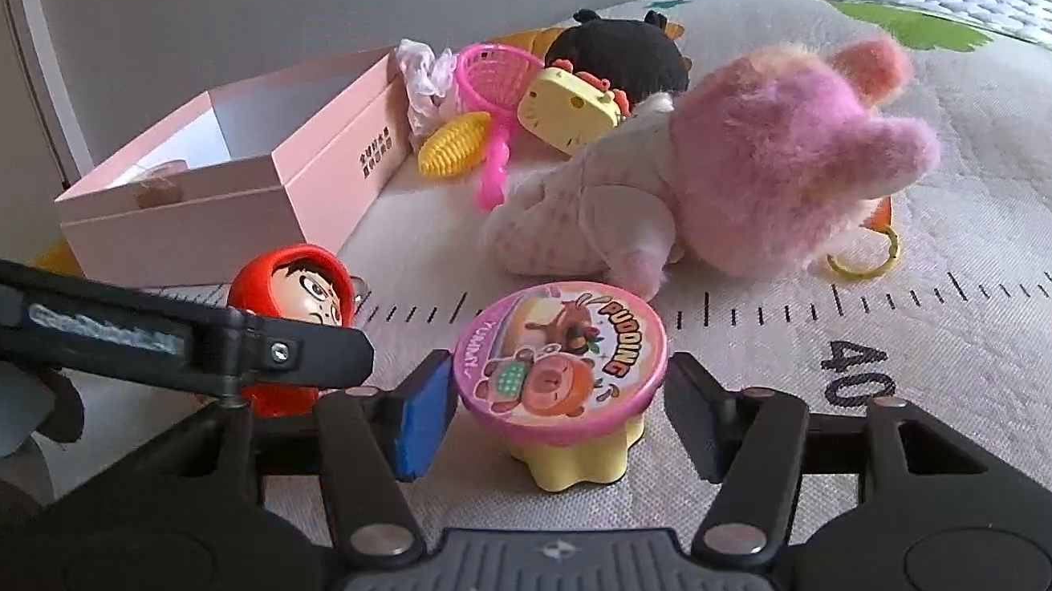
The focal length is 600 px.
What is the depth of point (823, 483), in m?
0.104
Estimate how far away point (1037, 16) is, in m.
0.574
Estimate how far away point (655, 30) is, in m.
0.313
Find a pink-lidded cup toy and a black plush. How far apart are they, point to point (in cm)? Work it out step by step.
Pink-lidded cup toy: pixel (560, 366), depth ≈ 10.6 cm
Black plush: pixel (631, 55), depth ≈ 30.3 cm
Offset in the image plane ≈ 11.7 cm
Depth offset = 30.3 − 10.6 = 19.7 cm
Distance = √(offset in the image plane² + depth offset²) = √(11.7² + 19.7²) = 22.9 cm
